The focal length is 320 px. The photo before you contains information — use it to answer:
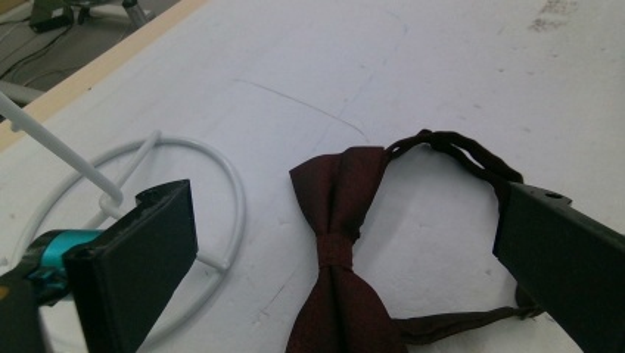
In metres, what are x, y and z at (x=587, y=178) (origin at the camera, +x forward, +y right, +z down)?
(0.178, 0.154, 0.001)

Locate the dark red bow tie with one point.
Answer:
(342,249)

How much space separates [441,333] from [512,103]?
15.8 centimetres

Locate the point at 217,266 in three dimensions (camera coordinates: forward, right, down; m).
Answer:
(0.167, -0.050, 0.047)

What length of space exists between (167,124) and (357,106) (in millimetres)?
140

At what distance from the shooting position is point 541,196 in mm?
82

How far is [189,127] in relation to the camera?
0.766 ft

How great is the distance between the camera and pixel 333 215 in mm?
164

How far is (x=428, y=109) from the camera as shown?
21.7 centimetres

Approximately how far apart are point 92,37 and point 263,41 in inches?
68.55

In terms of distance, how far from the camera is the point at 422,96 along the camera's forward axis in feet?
0.735

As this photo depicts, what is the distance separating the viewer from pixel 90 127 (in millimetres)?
245

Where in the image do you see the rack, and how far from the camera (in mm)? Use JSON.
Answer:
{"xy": [214, 191], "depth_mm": 201}

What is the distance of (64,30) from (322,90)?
78.94 inches

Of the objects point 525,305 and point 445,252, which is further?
point 445,252

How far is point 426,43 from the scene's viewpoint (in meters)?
0.254

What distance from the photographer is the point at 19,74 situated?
1.452 metres

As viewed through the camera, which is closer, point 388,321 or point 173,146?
point 388,321

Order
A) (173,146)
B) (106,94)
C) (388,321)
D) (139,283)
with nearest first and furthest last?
(139,283)
(388,321)
(173,146)
(106,94)
